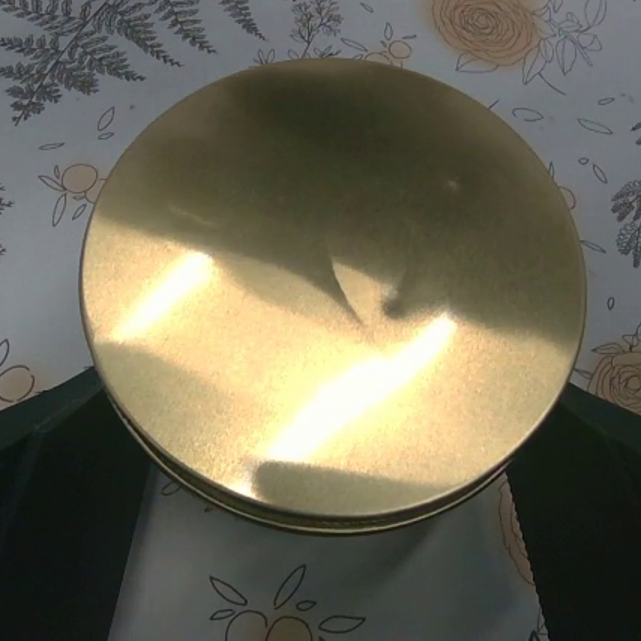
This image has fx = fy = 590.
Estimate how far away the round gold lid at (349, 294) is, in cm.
9.1
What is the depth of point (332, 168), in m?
0.098
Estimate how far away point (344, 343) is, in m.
0.088
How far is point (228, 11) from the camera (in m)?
0.201
